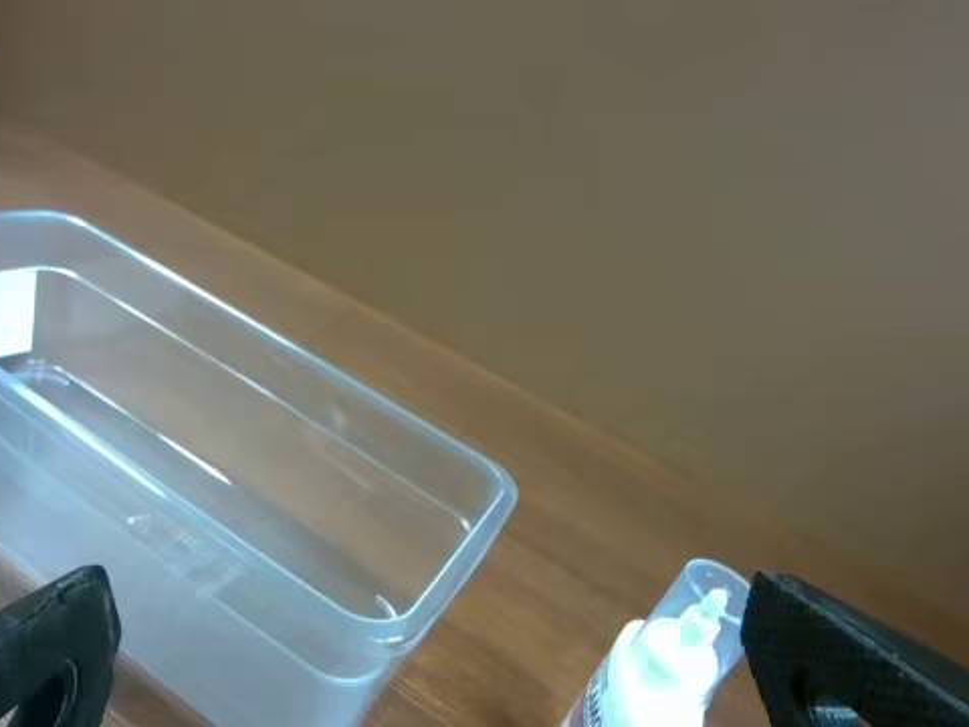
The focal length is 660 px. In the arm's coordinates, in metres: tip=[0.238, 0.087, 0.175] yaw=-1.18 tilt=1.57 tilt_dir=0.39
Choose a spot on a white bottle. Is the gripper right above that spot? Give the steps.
White bottle: at (677, 653)
Going straight down, the gripper lands: below the picture
Gap right in the picture ≈ 0.111 m
Gap up in the picture ≈ 0.088 m
Picture right, in the arm's axes = (cos(yaw), sin(yaw)) = (cos(-1.18), sin(-1.18)) = (0.381, -0.925)
Picture up, in the arm's axes = (-sin(yaw), cos(yaw)) = (0.925, 0.381)
Move = gap right × picture right + gap up × picture up = 0.111 × (0.381, -0.925) + 0.088 × (0.925, 0.381) = (0.124, -0.069) m
Target = tip + move = (0.238, 0.087) + (0.124, -0.069) = (0.362, 0.018) m
Length of the move = √(0.124² + (-0.069)²) = 0.142 m
Lined up (within 0.02 m)? 0.142 ≥ 0.02, so no
